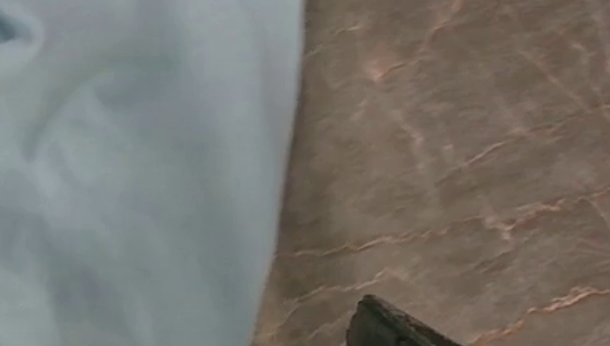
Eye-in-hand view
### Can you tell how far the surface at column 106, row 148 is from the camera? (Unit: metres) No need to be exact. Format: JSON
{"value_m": 0.19}

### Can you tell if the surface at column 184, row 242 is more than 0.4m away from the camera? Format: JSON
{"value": false}

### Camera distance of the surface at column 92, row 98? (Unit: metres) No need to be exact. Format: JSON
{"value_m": 0.19}

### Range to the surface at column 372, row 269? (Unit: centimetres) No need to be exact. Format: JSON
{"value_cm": 20}

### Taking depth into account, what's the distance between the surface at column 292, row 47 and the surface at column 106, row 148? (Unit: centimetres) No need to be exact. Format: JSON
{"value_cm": 6}

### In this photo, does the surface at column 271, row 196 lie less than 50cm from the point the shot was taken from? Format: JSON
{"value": true}

